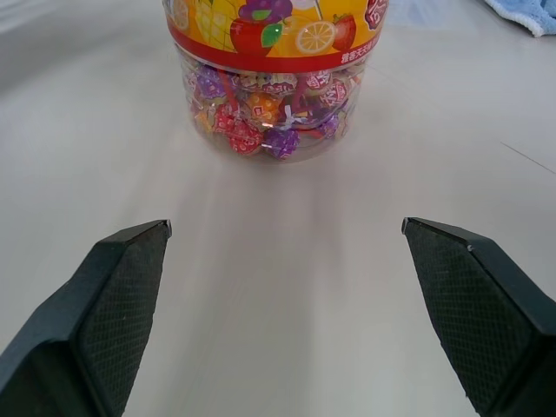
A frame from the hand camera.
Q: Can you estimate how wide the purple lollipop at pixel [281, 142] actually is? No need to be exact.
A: Approx. 21mm
